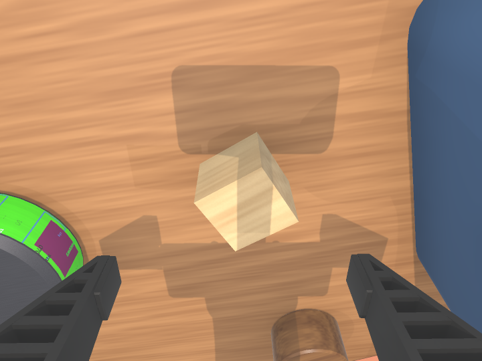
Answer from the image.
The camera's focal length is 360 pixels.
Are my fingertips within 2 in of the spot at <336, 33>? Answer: Nope.
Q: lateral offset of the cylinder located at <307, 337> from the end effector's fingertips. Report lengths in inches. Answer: right by 1.8
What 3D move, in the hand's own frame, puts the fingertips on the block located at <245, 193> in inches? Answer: right by 0.2, up by 0.7 and forward by 1.0
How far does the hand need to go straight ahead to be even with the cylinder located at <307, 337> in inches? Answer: 1.7
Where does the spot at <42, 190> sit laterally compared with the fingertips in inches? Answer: left by 4.0
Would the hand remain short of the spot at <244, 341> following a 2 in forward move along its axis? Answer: Yep.
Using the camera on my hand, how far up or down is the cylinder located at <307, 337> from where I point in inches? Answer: down by 4.0
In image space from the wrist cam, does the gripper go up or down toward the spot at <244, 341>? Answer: down
